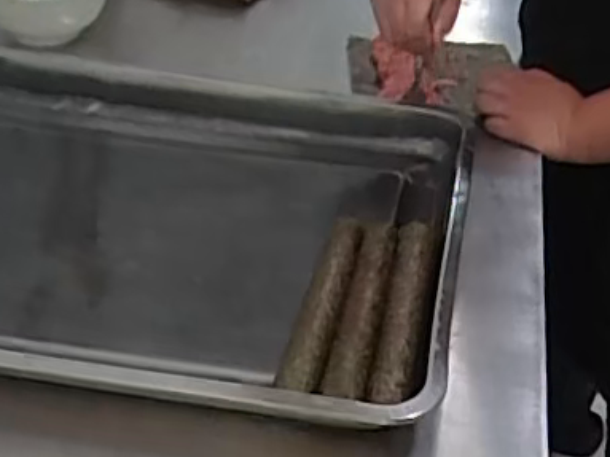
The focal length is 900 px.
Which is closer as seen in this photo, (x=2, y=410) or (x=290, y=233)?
(x=2, y=410)

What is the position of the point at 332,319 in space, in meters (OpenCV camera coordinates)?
(0.019, 0.062, 0.618)

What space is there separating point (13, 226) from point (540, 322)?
42.0cm

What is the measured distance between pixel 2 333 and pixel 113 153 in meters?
0.246

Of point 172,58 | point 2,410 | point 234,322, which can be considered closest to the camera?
point 2,410

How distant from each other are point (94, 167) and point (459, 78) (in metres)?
0.414

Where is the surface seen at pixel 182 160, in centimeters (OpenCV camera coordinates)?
(-11.2, -6.3, 84.0)

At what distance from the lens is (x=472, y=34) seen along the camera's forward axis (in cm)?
110.5

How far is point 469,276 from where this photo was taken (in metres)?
0.705

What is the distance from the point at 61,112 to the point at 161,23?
27.8 cm

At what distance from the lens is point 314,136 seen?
85.5 centimetres

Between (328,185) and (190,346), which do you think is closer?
(190,346)

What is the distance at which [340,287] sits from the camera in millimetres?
645

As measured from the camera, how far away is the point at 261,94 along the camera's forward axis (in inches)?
33.68

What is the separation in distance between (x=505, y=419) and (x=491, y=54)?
1.857 feet

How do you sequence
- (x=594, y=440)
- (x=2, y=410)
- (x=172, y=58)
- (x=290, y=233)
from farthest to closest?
(x=594, y=440), (x=172, y=58), (x=290, y=233), (x=2, y=410)

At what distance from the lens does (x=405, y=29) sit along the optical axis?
79.2 cm

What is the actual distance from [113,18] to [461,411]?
2.398 feet

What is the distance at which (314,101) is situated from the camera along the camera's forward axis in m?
0.846

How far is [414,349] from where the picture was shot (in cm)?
59.0

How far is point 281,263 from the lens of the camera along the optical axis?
2.368ft

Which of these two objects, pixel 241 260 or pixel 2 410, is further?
pixel 241 260

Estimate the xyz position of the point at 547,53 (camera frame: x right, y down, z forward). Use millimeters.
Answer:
(240, -174, 885)
